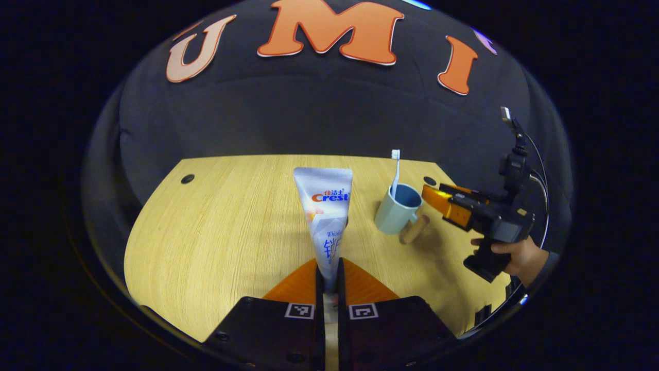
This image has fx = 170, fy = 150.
Q1. Determine the additional camera distance of the spot at (x=261, y=196) over the spot at (x=293, y=302). Give it in inches.
A1. Around 15.0 in

Q2. Estimate how far from the lens the spot at (x=397, y=270) is. Give it in inches.
A2. Around 12.1 in

Q3. If I drew a straight line from the spot at (x=421, y=137) to the spot at (x=226, y=289), how long would it be, in inches?
A3. Around 33.3 in

Q4. Determine the distance from the spot at (x=415, y=269) to the spot at (x=293, y=302). Give it in inches.
A4. Around 14.0 in

Q5. Relative to the camera, is the spot at (x=320, y=98) nearer than the spot at (x=421, y=137)?
A5. Yes

Q6. Please tell me the depth of the spot at (x=226, y=289) as seen from the camera. Give it in inches.
A6. Around 8.8 in

Q7. Tell me if the spot at (x=415, y=269) is beyond 20 in from the camera.
A7. No

Q8. how far is the spot at (x=397, y=270) from the spot at (x=261, y=196) in real life
Give it in inches.
A8. Around 16.6 in

